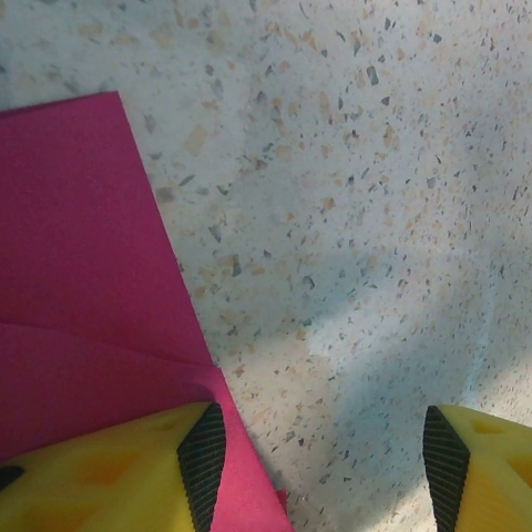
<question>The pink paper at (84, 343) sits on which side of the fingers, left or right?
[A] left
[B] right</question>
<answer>[A] left</answer>
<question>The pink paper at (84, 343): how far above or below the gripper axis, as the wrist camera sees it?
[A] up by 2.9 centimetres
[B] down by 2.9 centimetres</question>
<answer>[A] up by 2.9 centimetres</answer>
